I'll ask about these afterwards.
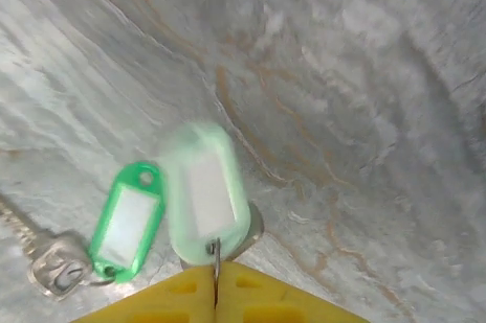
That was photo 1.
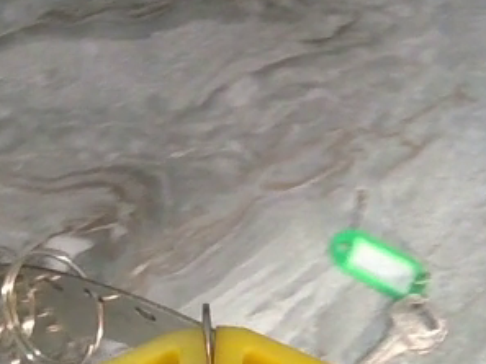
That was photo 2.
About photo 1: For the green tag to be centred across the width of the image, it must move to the right.
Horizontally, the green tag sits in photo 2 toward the right.
